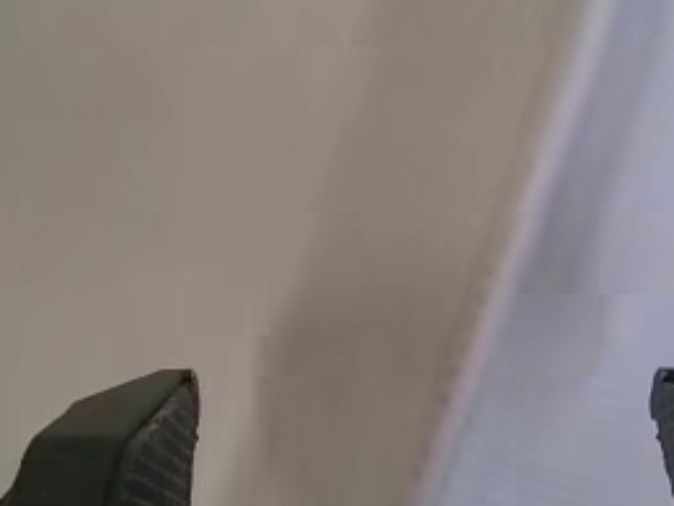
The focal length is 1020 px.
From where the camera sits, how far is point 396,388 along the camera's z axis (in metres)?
0.119

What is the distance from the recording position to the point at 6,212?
12.1 centimetres

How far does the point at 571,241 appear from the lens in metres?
0.118

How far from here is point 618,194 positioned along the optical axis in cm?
11.8

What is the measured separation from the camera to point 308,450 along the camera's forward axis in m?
0.119

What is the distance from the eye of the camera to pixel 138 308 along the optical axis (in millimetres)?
121

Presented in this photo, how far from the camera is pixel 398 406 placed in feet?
0.388

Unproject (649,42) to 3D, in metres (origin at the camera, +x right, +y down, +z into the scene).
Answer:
(0.036, -0.024, 0.118)

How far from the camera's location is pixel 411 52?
0.397 feet

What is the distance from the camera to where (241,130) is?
122 mm

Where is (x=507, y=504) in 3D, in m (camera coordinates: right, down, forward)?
(0.020, 0.029, 0.116)

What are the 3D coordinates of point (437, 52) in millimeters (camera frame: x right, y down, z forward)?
(12, -23, 121)

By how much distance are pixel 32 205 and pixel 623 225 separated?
0.069 m

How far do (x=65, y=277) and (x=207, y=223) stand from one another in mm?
18
